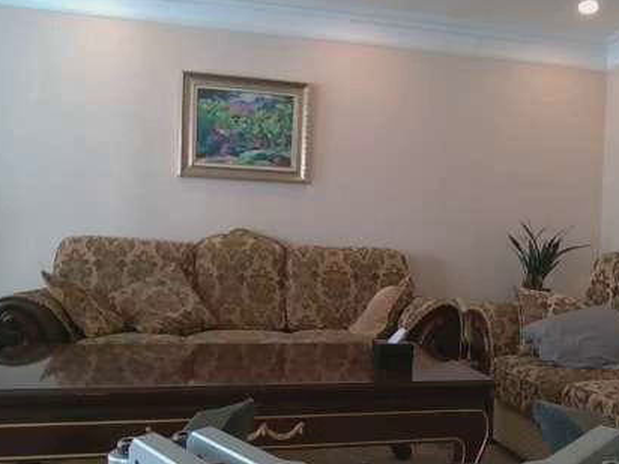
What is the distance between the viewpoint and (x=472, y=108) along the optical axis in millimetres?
4058

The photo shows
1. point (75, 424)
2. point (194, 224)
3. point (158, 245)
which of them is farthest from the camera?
point (194, 224)

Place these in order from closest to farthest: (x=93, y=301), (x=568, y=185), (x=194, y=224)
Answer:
(x=93, y=301) → (x=194, y=224) → (x=568, y=185)

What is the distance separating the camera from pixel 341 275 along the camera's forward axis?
139.96 inches

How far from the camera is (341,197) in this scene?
391.2 centimetres

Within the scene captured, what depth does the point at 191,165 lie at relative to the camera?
12.424 ft

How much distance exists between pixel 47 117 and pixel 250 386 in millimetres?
2666

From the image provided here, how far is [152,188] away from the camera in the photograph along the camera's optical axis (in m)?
3.763

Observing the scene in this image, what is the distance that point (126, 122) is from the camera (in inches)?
147.92

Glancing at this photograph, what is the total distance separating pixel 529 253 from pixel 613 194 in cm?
84.3

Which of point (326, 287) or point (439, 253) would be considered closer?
point (326, 287)

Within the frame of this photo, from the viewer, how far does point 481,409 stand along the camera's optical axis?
1825 mm

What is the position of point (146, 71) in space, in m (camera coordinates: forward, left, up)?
(3.782, 0.984, 0.975)

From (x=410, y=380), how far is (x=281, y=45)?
8.913 ft

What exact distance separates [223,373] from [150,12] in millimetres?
2703

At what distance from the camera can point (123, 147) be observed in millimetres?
3750

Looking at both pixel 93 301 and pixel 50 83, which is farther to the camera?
pixel 50 83

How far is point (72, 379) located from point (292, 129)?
2.447 metres

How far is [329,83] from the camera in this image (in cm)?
393.0

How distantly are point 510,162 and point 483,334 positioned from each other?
1.731 meters

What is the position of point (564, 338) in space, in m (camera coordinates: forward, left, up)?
(2.322, -1.055, -0.440)

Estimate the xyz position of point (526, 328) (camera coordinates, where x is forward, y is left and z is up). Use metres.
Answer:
(2.487, -0.955, -0.422)

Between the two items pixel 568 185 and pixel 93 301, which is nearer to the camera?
pixel 93 301
